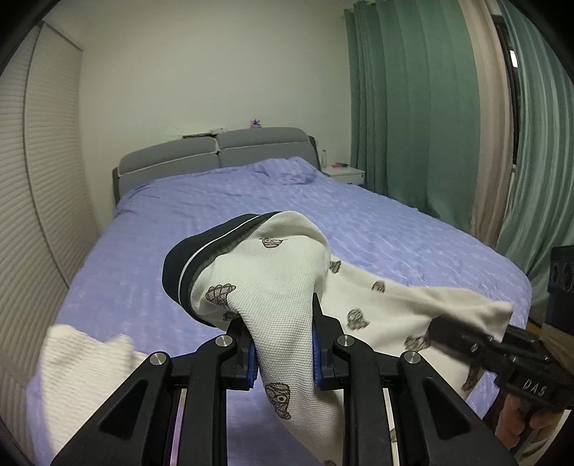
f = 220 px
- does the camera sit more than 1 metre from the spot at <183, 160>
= Yes.
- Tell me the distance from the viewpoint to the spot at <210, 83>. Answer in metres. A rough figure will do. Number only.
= 1.6
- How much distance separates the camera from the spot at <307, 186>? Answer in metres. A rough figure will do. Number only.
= 1.3
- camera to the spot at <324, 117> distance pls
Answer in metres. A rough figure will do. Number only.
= 2.1
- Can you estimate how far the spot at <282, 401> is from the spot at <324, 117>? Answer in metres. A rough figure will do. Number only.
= 2.5
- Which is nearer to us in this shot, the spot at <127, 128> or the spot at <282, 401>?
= spot at <282, 401>
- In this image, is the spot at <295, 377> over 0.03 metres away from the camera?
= Yes.
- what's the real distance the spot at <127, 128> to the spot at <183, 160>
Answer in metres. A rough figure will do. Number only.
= 0.7
